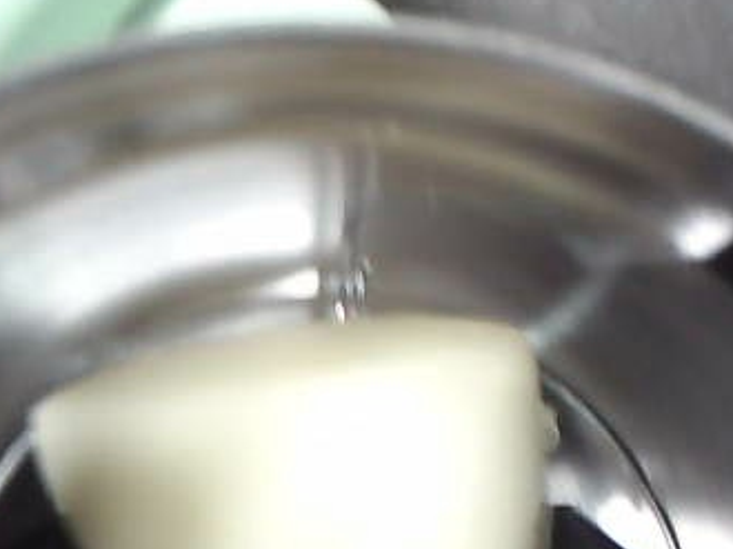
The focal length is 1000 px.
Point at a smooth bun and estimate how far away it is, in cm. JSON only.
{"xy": [298, 507], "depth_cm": 9.9}
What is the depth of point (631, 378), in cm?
11.4
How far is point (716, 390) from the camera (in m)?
0.108
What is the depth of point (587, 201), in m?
0.101
